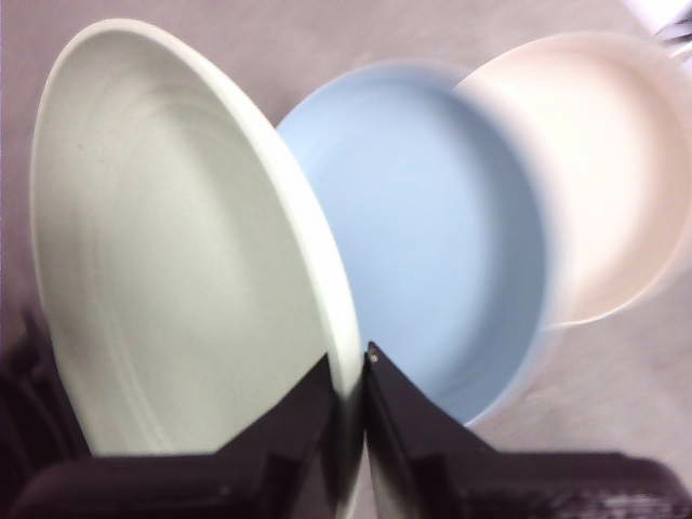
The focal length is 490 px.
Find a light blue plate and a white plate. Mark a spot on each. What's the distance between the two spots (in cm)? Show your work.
Light blue plate: at (422, 186), depth: about 27.8 cm
White plate: at (591, 103), depth: about 34.9 cm
Difference across the image: about 14.7 cm
Depth difference = 34.9 - 27.8 = 7.1 cm
Distance = sqrt(difference across the image^2 + depth difference^2) = sqrt(14.7^2 + 7.1^2) = 16.3 cm
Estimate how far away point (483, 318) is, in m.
0.26
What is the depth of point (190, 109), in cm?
15.7
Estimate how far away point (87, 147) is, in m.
0.19
